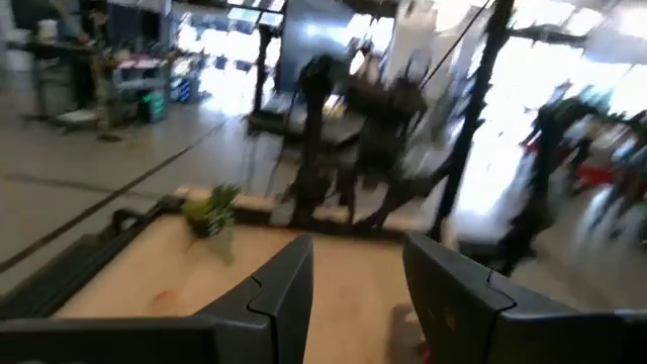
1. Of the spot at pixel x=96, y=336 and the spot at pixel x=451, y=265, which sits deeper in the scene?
the spot at pixel x=451, y=265
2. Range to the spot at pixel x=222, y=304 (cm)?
6.2 centimetres
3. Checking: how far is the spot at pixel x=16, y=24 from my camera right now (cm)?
323.4 centimetres
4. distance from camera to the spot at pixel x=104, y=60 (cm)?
381.4 centimetres
